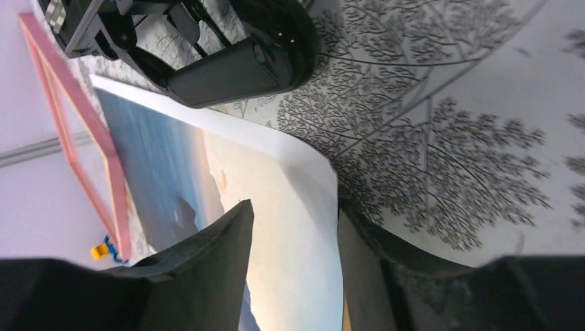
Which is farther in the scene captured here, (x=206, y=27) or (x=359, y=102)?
(x=206, y=27)

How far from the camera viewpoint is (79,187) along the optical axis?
0.874 m

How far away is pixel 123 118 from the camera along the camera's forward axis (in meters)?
0.350

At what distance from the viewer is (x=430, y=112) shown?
0.341ft

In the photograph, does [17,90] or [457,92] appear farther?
[17,90]

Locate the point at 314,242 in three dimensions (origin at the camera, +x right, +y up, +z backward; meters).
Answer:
(0.011, -0.043, -0.176)

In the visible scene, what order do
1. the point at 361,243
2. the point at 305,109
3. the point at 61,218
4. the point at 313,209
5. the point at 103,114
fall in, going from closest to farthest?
1. the point at 361,243
2. the point at 305,109
3. the point at 313,209
4. the point at 103,114
5. the point at 61,218

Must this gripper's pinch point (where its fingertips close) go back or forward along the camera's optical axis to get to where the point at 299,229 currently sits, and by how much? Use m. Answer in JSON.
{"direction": "forward", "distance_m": 0.032}

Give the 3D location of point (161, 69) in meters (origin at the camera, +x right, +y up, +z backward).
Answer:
(-0.083, 0.062, -0.184)

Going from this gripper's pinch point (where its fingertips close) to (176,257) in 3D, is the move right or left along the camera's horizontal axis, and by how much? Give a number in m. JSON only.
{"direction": "left", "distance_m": 0.030}

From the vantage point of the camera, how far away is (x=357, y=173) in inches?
5.40

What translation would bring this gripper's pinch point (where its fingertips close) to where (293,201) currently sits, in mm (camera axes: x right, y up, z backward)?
(0, -1, -27)

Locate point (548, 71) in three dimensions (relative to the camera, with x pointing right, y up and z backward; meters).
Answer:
(0.067, 0.026, -0.079)

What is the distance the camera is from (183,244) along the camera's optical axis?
3.47 inches

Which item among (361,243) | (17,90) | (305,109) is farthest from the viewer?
(17,90)

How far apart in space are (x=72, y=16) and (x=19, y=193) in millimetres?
883

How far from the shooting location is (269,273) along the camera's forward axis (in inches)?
9.07

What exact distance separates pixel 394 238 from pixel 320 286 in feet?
0.360

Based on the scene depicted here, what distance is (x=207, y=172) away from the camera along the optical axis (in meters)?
0.241

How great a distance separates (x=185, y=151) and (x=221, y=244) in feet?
0.619

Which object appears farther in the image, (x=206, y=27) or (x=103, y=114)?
(x=103, y=114)

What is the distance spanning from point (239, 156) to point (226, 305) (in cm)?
12.0

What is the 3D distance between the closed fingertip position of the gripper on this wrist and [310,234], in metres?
0.035

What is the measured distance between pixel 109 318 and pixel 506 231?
0.375ft

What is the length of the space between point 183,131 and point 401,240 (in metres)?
0.208

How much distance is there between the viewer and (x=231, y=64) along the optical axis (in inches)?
5.18

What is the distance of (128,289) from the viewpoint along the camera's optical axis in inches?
1.77
